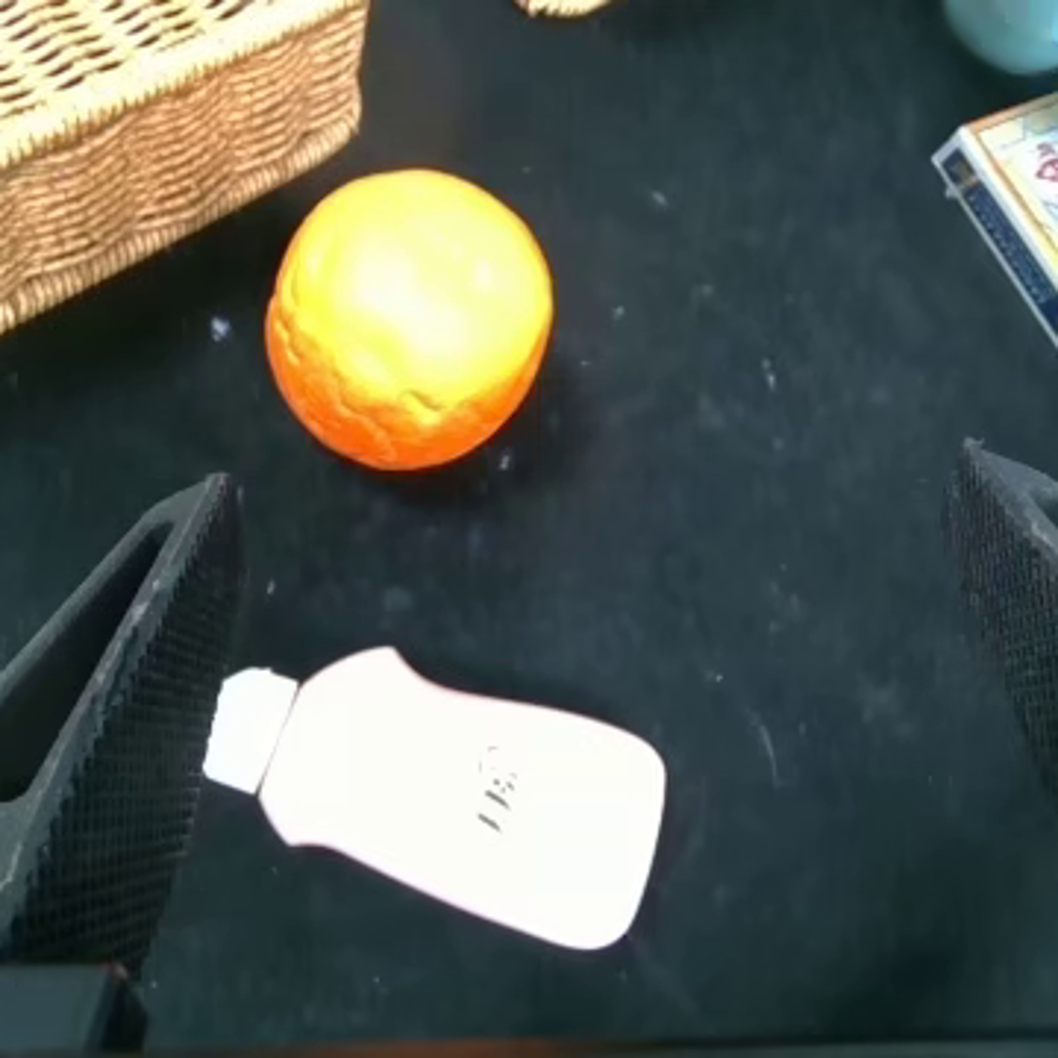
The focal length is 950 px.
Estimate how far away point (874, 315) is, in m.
0.34
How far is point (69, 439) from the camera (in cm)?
25.3
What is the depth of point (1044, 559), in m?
0.10
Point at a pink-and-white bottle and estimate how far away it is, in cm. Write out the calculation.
Pixel: (448, 794)
Edges: (401, 882), (467, 693)
Span in pixels = √((467 - 401)² + (882 - 693)²) = 200 px
Physical span ≈ 4.6 cm
Depth = focal length · physical span / span in pixels = 950 · 4.6 / 200 = 21.9 cm
